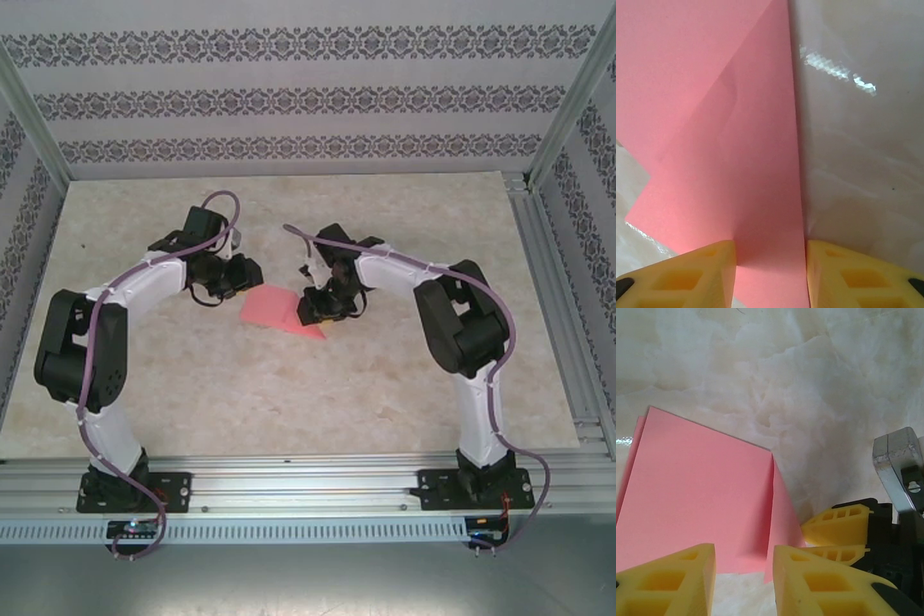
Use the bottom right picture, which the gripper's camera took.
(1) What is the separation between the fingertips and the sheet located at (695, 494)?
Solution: 80 mm.
